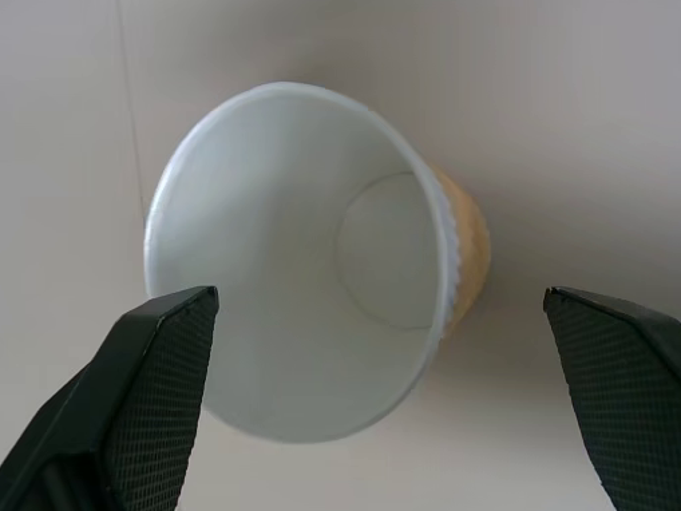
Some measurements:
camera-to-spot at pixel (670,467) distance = 6.8 cm
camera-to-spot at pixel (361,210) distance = 19.3 cm
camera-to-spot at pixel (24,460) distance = 5.6 cm
